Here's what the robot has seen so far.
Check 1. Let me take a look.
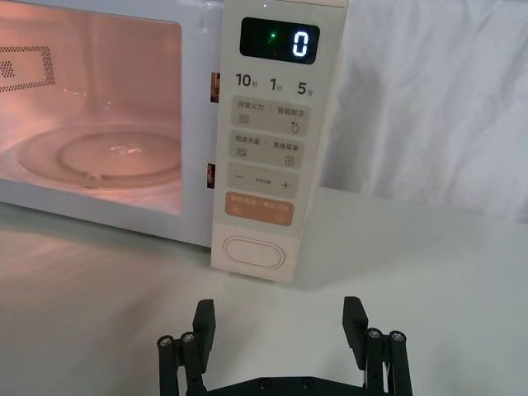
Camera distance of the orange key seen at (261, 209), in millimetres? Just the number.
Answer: 277
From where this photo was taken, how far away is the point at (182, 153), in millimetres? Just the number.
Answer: 271
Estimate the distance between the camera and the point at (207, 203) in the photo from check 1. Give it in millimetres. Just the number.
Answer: 287
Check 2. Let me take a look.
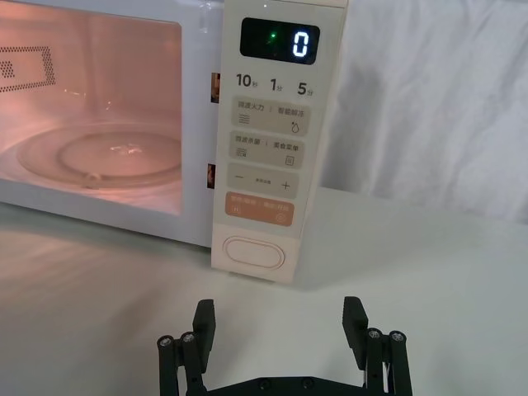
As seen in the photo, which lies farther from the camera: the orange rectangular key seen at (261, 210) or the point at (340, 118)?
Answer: point at (340, 118)
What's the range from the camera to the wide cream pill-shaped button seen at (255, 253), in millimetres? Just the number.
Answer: 299
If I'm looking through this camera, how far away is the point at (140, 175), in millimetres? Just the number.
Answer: 393
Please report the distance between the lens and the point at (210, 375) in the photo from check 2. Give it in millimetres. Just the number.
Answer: 238
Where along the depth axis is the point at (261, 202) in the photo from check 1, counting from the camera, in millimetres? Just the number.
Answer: 274
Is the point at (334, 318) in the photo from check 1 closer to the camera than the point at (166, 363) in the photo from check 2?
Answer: no
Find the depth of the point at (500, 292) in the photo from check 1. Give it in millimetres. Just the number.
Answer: 355
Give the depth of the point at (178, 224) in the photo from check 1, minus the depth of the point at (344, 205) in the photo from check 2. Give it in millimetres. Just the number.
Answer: -164
